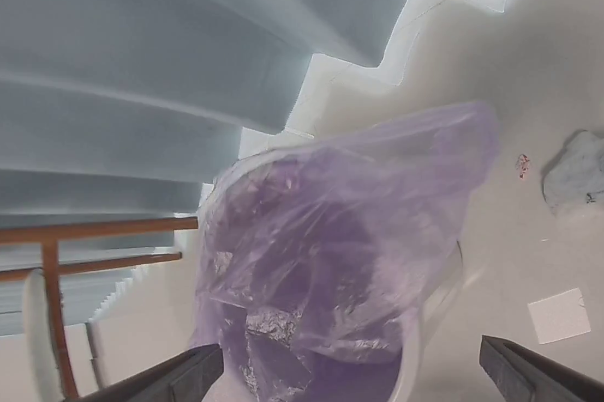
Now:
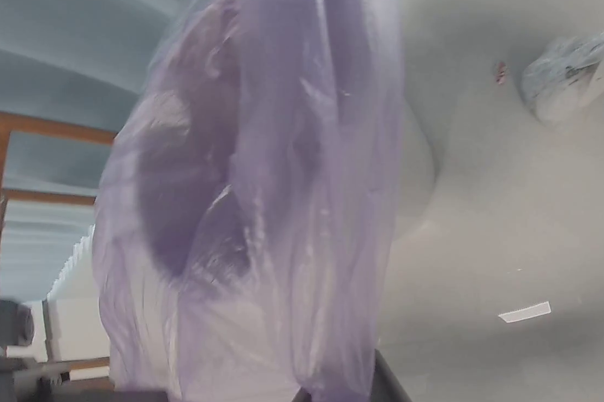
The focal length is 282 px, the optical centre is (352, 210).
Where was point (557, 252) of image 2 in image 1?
[564, 338]
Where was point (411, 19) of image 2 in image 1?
[435, 99]
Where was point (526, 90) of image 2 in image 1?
[549, 195]
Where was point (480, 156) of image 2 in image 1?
[503, 253]
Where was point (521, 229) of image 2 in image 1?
[535, 319]
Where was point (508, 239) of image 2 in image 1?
[523, 327]
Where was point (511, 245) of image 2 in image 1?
[526, 332]
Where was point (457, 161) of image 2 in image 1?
[483, 255]
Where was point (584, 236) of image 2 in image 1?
[587, 325]
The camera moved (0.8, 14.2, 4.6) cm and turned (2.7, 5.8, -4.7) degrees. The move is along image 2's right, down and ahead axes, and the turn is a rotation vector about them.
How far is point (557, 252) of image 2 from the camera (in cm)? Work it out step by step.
In image 1: (564, 338)
Lens distortion: too large to triangulate
Estimated depth ≈ 23.8 cm
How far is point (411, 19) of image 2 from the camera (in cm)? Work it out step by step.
In image 1: (435, 99)
Lens distortion: too large to triangulate
Estimated depth ≈ 35.9 cm
